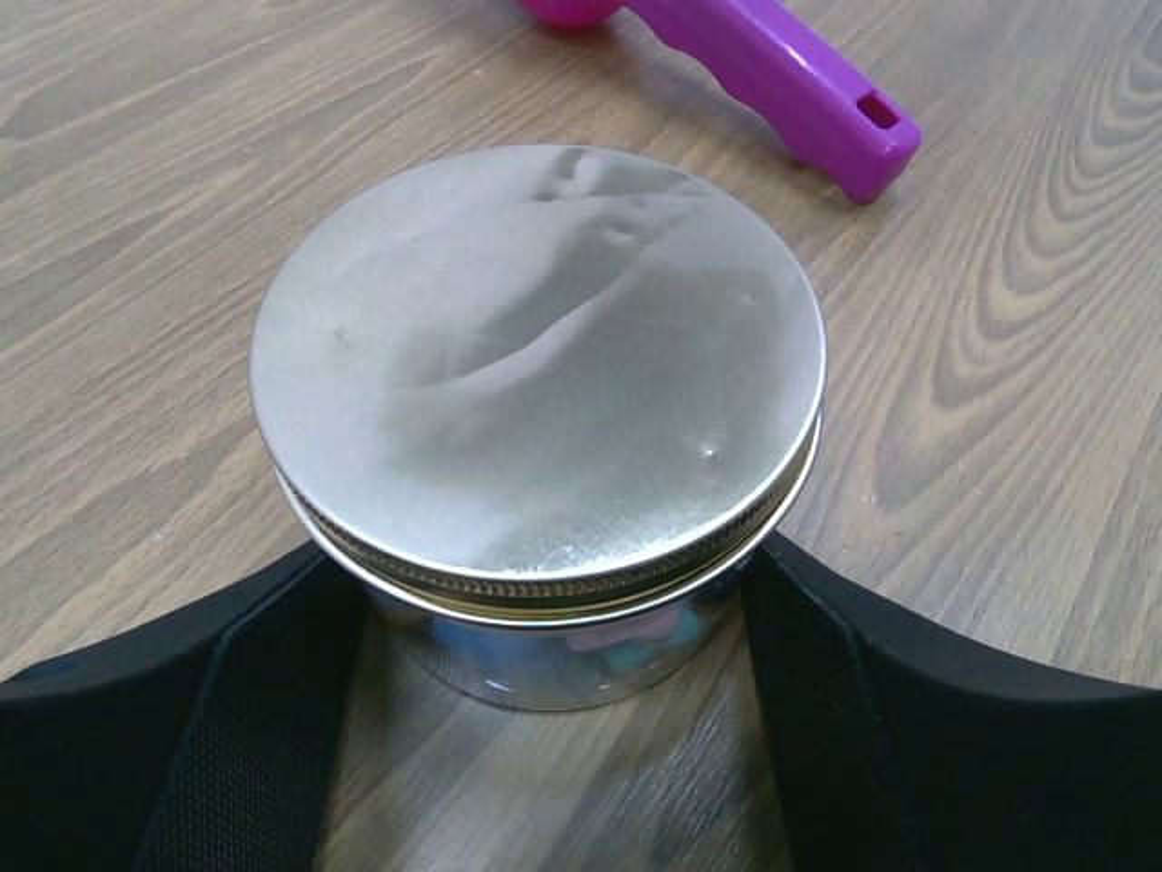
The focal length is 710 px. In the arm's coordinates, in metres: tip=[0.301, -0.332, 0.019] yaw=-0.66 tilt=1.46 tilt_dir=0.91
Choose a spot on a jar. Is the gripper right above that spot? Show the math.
Jar: at (538, 364)
Going straight down, the gripper lands at: (555, 534)
Error right in the picture ≈ -0.002 m
Error up in the picture ≈ -0.004 m
Picture right, in the arm's axes = (cos(yaw), sin(yaw)) = (cos(-0.66), sin(-0.66)) = (0.790, -0.613)
Picture up, in the arm's axes = (-sin(yaw), cos(yaw)) = (0.613, 0.790)
Move = error right * picture right + error up * picture up = -0.002 * (0.790, -0.613) + (-0.004) * (0.613, 0.790) = (-0.004, -0.002) m
New position = tip + move = (0.301, -0.332) + (-0.004, -0.002) = (0.297, -0.334) m
Length of the move = sqrt((-0.004)^2 + (-0.002)^2) = 0.004 m
Lined up (within 0.02 m)? 0.004 < 0.02, so yes
